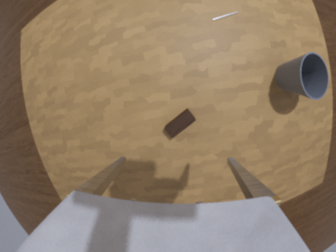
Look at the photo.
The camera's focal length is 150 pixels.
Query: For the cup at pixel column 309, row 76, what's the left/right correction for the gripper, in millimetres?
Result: Right by 279 millimetres.
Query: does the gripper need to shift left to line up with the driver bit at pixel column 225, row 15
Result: No.
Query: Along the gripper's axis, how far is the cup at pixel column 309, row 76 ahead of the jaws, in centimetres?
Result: ~11.6 centimetres.
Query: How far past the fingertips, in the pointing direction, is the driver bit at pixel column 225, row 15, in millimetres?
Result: ~162 millimetres.
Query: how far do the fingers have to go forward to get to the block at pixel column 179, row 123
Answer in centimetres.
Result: ~13.9 centimetres.
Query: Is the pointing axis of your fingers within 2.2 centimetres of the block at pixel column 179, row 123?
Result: Yes.
